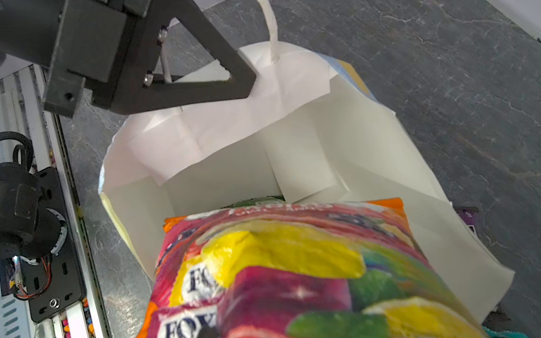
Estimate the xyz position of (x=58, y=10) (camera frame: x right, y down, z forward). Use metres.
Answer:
(-0.085, -0.060, 0.122)

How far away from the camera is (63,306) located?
1.291 ft

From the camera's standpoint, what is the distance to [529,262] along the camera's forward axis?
1.452ft

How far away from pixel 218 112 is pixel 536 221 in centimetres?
43.7

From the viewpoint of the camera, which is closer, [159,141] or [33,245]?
[159,141]

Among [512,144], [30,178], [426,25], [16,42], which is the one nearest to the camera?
[16,42]

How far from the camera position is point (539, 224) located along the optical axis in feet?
1.509

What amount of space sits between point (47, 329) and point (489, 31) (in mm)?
739

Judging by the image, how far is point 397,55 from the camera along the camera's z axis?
55.7 centimetres

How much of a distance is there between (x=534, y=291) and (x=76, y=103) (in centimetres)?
49.3

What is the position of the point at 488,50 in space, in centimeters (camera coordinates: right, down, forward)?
(31.3, -16.5, 56.1)

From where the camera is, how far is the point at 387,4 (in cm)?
60.1

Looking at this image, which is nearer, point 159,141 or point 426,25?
point 159,141

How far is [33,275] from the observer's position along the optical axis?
406 millimetres

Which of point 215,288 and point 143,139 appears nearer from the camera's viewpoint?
point 215,288

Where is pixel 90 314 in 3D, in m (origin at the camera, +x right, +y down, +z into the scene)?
(-0.229, 0.171, 0.403)

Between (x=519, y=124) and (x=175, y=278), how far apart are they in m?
0.547

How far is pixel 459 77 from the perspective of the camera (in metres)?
0.542

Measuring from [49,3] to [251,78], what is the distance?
10.0 centimetres

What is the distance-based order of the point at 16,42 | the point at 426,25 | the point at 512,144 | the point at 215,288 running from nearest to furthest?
the point at 215,288, the point at 16,42, the point at 512,144, the point at 426,25

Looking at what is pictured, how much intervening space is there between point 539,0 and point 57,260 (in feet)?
2.519

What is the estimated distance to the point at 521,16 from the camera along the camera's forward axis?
586 mm

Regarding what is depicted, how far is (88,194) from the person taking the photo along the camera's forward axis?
460 millimetres
